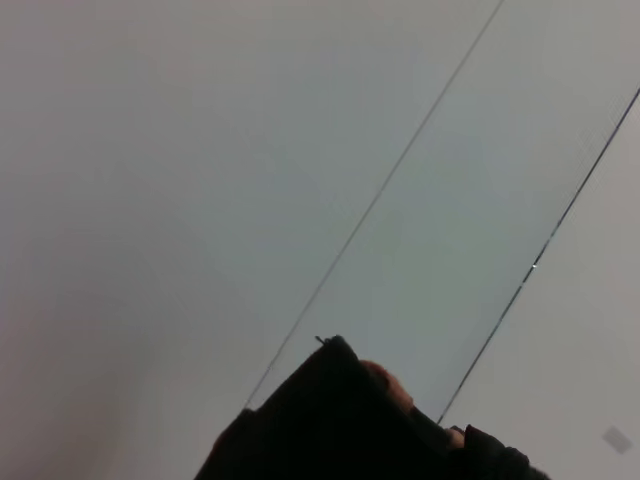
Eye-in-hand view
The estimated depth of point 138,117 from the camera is 37.5 centimeters.
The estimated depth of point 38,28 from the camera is 32.3 centimeters.
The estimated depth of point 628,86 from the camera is 80.2 centimeters.
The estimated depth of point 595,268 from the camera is 79.5 centimeters.
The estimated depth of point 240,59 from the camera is 40.2 centimeters.
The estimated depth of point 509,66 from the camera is 60.7 centimeters.
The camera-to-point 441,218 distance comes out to 63.6 centimeters.
